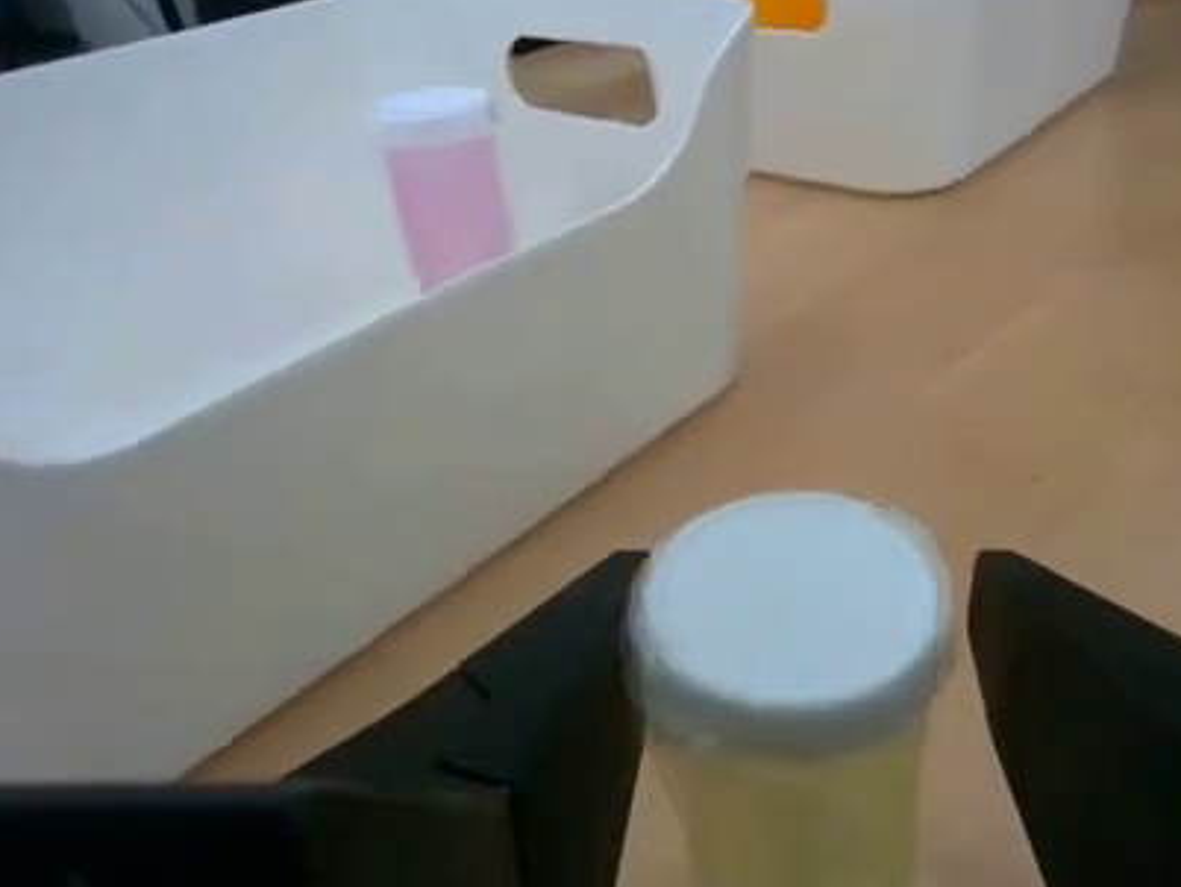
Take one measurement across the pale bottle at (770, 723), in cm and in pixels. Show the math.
Physical size ≈ 2.3 cm
Endpoints: (644, 723), (923, 723)
Size in the image = 923 - 644 = 279 px
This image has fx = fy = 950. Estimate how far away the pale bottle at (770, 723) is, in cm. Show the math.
Depth = focal length · physical size / size in the image = 950 · 2.3 / 279 = 7.8 cm
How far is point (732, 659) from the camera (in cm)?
7.7
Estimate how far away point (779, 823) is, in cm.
8.3
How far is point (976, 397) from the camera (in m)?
0.209
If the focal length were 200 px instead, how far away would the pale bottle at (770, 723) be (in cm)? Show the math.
Depth = focal length · physical size / size in the image = 200 · 2.3 / 279 = 1.6 cm
